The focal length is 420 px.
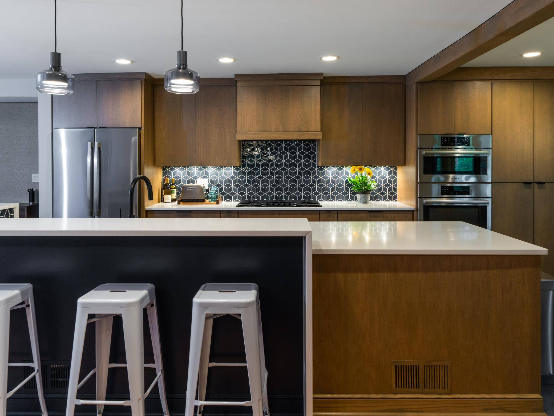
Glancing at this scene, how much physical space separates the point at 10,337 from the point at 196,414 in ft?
3.37

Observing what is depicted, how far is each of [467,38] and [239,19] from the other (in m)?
1.68

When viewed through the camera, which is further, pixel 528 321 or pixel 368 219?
pixel 368 219

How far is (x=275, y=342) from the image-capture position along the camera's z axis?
2.14 metres

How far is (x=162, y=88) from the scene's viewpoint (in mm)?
4693

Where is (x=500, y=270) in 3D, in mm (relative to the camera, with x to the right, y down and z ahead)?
(1076, 302, 2020)

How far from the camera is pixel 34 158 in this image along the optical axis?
5.60 meters

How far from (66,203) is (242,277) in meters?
2.98

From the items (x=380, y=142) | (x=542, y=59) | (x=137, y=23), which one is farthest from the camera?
(x=380, y=142)

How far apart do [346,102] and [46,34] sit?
2797 millimetres

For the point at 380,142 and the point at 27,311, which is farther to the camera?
the point at 380,142

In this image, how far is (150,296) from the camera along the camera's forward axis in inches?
77.4

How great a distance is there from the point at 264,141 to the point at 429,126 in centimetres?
182

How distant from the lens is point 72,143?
14.3 ft

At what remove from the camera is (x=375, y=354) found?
6.81ft

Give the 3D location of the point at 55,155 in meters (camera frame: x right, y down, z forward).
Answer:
(-2.24, -0.53, 4.37)

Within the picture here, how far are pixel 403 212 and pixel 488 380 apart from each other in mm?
2416

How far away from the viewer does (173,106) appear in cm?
465

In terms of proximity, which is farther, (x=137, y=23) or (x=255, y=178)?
(x=255, y=178)

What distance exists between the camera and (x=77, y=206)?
4334mm

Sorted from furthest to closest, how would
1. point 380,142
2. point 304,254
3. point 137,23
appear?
point 380,142
point 137,23
point 304,254

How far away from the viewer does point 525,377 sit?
6.68 ft

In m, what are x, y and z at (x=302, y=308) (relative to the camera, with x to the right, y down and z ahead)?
(0.13, 0.50, 2.10)
